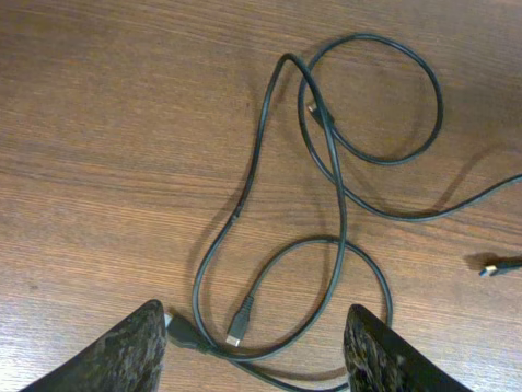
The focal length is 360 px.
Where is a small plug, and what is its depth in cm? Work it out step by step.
Location: (241, 320)
Edges: (231, 344), (251, 296)
Apparent span = sqrt((251 - 231)^2 + (344 - 296)^2) = 52 px
Physical span ≈ 4.7 cm
Depth = focal length * physical span / apparent span = 360 * 4.7 / 52 = 32.5 cm
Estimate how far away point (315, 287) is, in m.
0.340
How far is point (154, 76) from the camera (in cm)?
35.7
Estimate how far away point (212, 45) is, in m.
0.366
